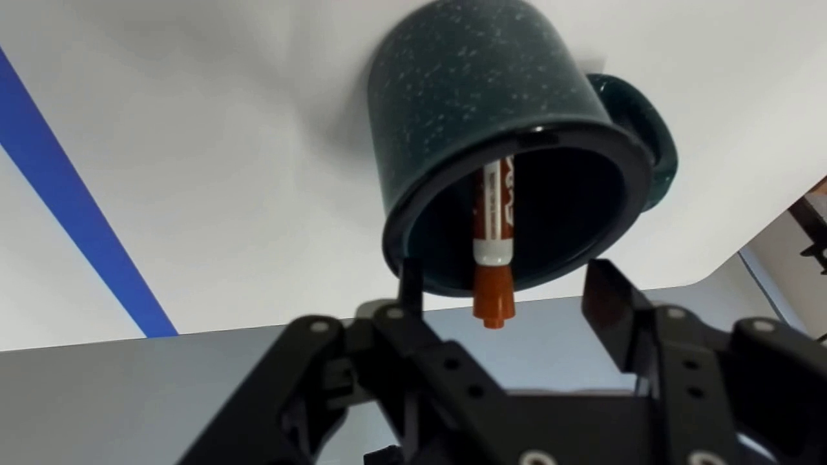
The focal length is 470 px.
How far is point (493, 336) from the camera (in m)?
1.160
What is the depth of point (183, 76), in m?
0.205
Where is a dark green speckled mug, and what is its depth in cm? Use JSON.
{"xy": [483, 95], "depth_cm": 15.5}
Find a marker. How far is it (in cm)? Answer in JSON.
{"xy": [495, 175], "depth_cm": 19.2}
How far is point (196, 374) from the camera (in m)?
1.031
